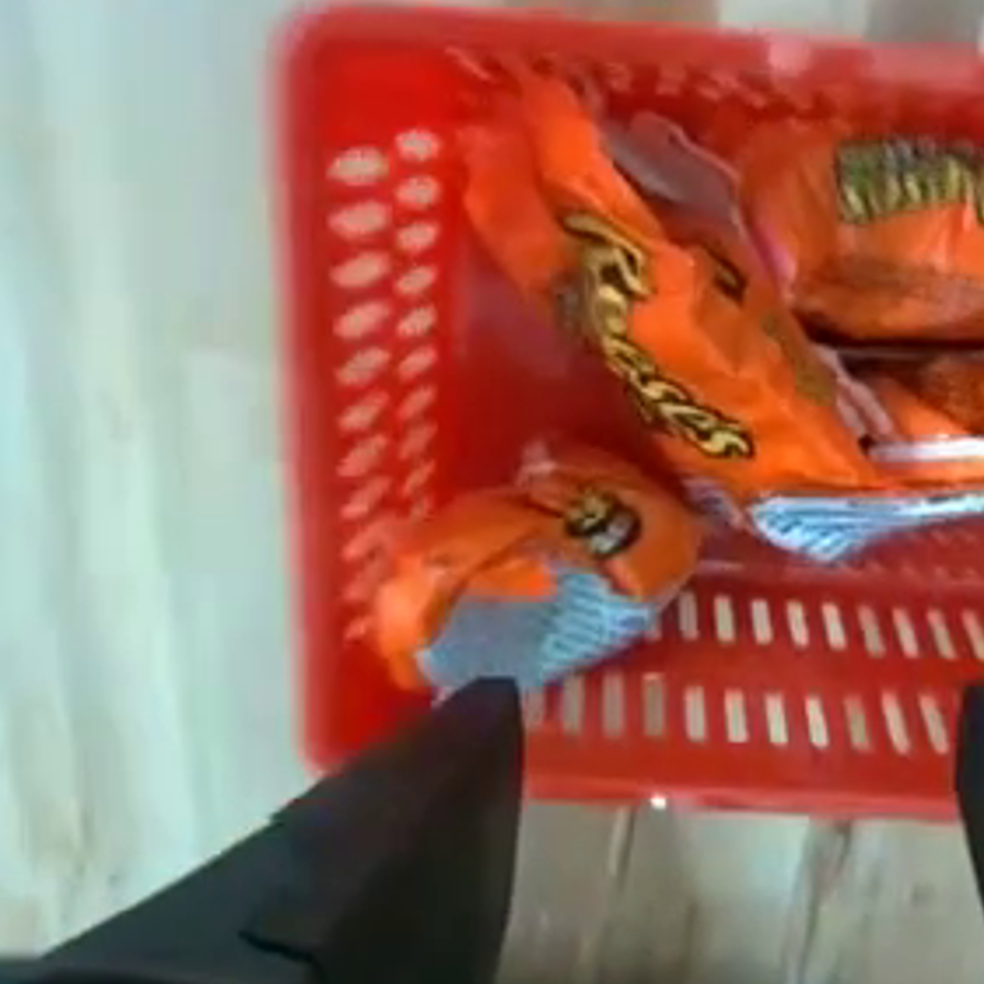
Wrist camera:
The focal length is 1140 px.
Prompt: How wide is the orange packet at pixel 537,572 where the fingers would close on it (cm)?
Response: About 3.3 cm.

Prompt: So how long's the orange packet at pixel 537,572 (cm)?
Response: About 5.5 cm.

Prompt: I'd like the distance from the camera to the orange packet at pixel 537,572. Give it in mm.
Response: About 176 mm.

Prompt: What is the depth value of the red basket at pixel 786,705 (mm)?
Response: About 195 mm.

